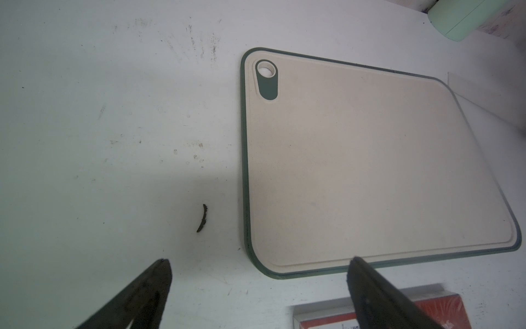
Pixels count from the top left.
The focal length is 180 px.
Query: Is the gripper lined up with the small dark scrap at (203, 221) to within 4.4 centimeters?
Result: nope
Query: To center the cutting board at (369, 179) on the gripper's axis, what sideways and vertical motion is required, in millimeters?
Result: To center the cutting board at (369, 179) on the tool axis, the gripper moves 143 millimeters right and 40 millimeters down.
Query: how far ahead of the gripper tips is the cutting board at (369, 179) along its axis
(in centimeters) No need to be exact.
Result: Close to 14 centimeters.
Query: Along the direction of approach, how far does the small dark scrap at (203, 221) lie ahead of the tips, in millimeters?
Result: 75 millimeters or so.
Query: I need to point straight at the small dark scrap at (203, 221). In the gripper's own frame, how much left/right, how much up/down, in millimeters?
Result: The gripper should go 56 millimeters left and 43 millimeters down.
